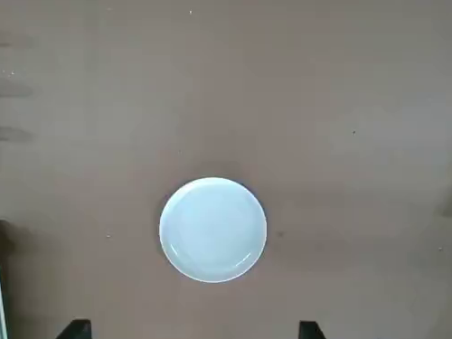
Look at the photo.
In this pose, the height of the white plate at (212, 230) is 0.7 inches.
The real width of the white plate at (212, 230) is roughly 7.3 inches.
